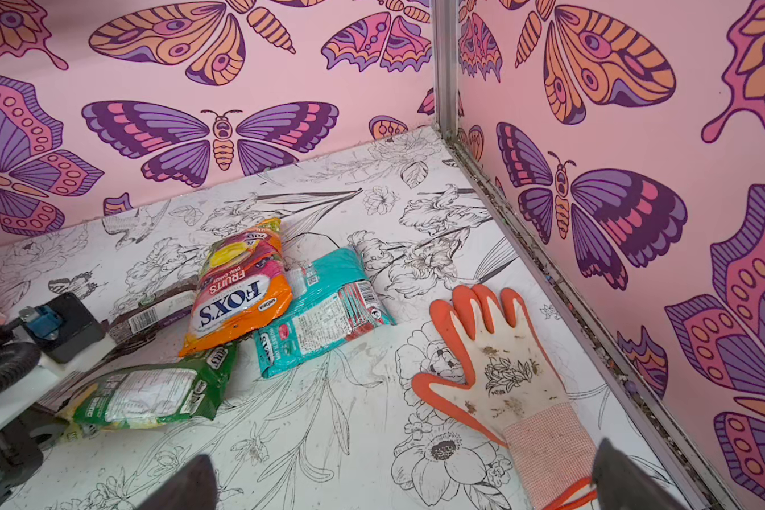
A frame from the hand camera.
camera depth of the teal packet at (323, 319) (m): 0.430
the orange glove at (500, 373) separation from fingertips (m): 0.298
the teal packet at (323, 319) left or right of hand: left
